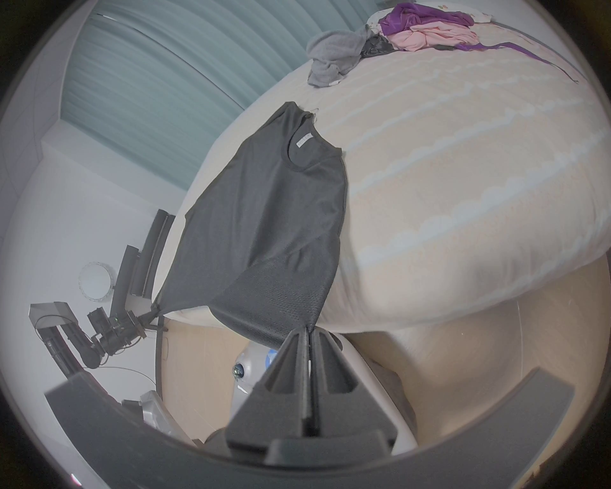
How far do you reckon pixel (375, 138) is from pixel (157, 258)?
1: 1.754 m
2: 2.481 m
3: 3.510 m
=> 2
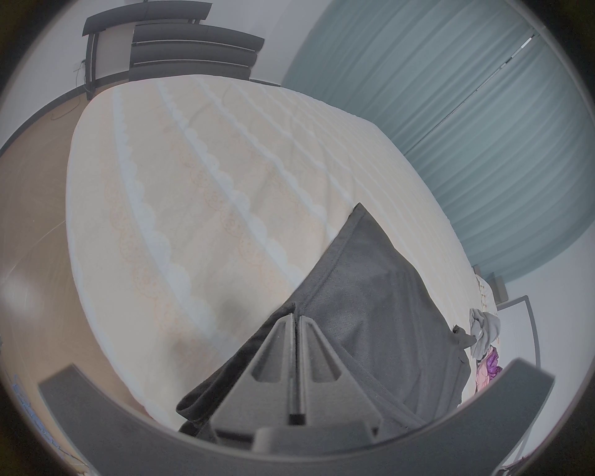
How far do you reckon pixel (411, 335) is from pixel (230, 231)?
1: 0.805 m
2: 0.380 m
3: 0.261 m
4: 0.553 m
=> 3
